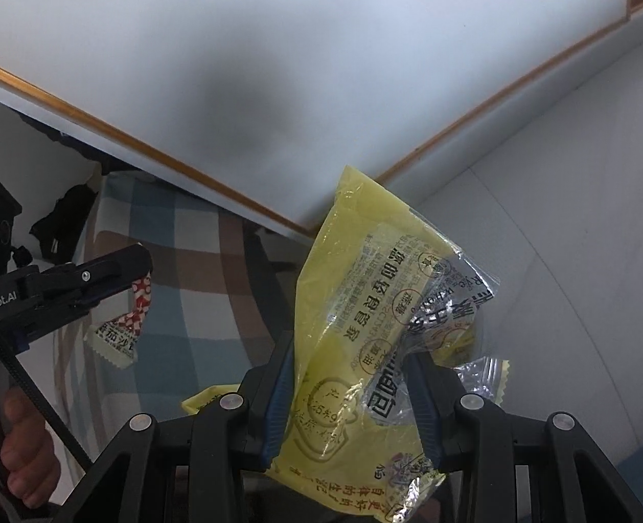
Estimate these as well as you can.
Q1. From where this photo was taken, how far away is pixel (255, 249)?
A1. 46.8 cm

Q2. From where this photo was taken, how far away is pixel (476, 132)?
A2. 39.5 cm

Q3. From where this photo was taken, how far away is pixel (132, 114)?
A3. 23.2 cm

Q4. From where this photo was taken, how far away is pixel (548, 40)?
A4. 26.9 cm

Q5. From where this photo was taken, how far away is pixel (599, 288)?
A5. 31.6 cm

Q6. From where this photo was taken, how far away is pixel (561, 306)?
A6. 34.8 cm

